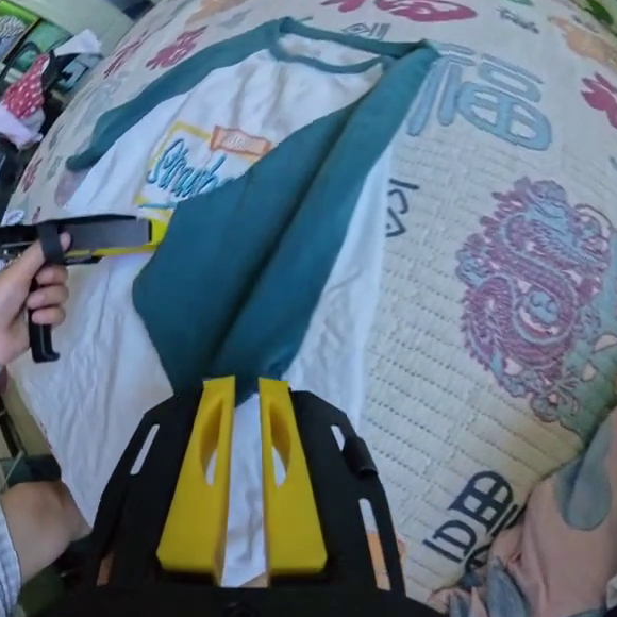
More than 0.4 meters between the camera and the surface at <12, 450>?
yes
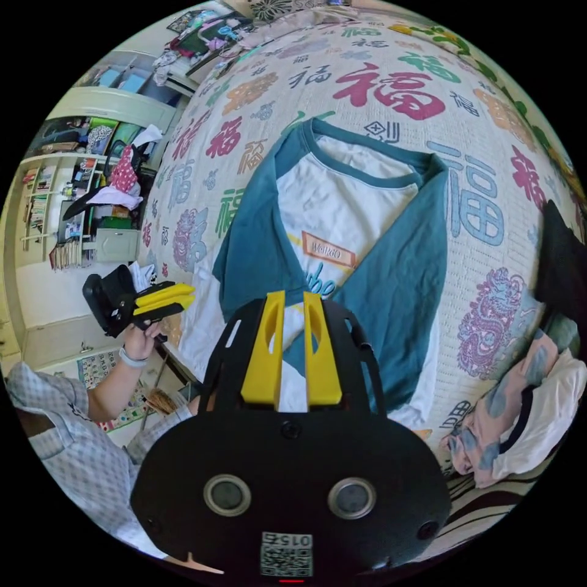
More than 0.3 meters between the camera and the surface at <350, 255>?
no
